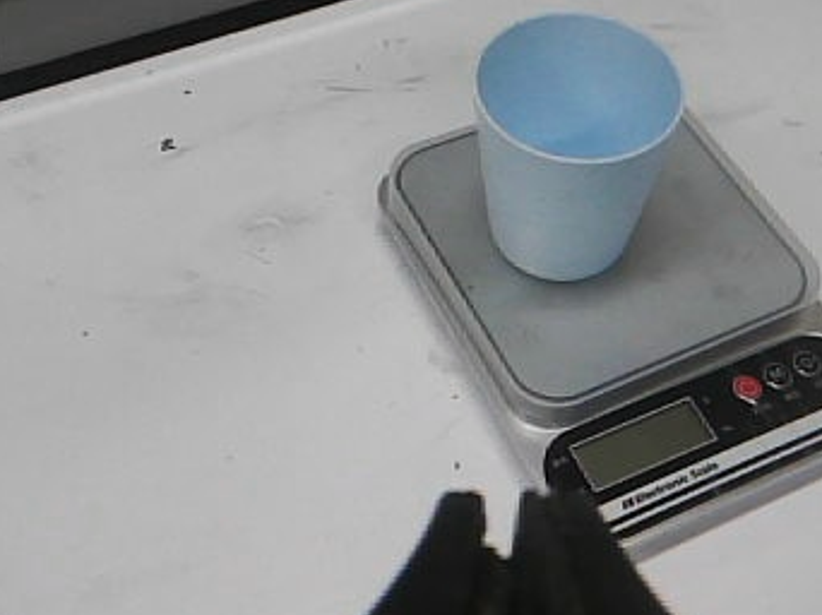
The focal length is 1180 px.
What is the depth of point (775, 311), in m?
0.466
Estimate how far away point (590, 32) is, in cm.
43.6
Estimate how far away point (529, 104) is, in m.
0.454
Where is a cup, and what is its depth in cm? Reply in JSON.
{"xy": [578, 104], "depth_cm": 45.9}
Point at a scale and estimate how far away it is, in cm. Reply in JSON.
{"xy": [683, 385], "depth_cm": 45.5}
